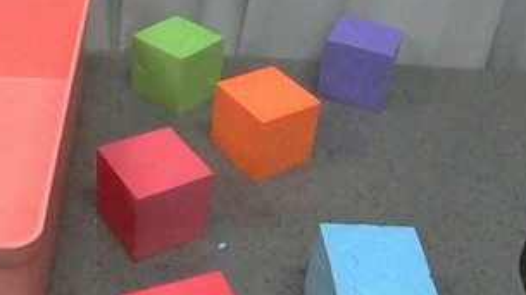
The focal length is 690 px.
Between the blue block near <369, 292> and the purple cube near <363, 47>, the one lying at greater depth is the purple cube.
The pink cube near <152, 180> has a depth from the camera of 46 cm.
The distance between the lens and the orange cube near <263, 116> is 54 cm.
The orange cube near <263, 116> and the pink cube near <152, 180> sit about 12 cm from each other.
